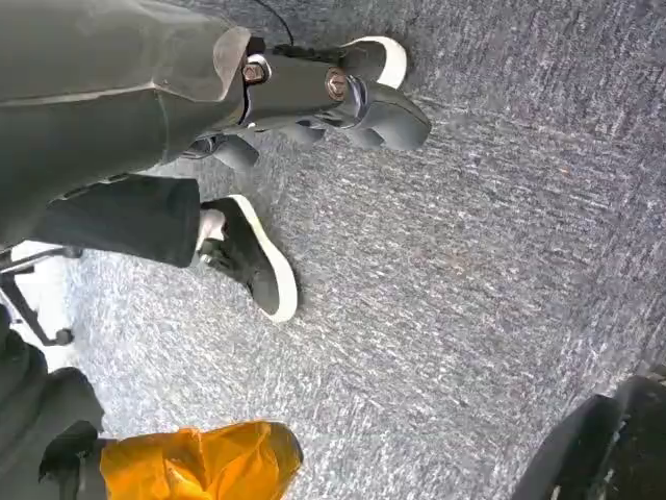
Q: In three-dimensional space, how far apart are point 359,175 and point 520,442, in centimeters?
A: 44 centimeters
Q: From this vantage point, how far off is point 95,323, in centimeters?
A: 137 centimeters
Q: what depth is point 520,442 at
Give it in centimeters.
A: 60 centimeters
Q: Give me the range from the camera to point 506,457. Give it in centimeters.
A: 61 centimeters
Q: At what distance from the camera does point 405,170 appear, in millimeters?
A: 662 millimeters
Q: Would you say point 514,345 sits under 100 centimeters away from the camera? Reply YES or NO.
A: YES
